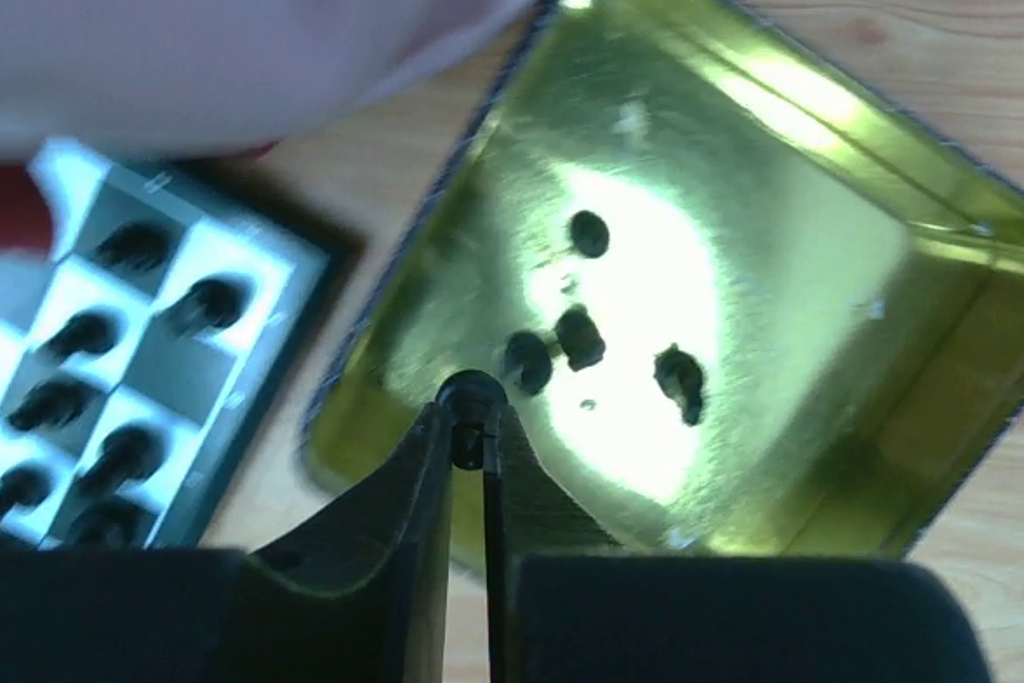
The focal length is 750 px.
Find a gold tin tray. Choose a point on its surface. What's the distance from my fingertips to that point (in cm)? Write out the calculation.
Where the fingertips would meet: pixel (472, 422), depth ≈ 14.9 cm
Gold tin tray: pixel (875, 292), depth ≈ 24.8 cm
Forward = object depth - fingertip depth = 24.8 - 14.9 = 9.9 cm
Right of the fingertips ≈ 13.0 cm
Down from the fingertips ≈ -3.0 cm
Total distance = sqrt(forward^2 + right^2 + down^2) = sqrt(9.9^2 + 13.0^2 + (-3.0)^2) = 16.6 cm
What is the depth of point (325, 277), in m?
0.24
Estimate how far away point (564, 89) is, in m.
0.23
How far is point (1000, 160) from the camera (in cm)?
24.3
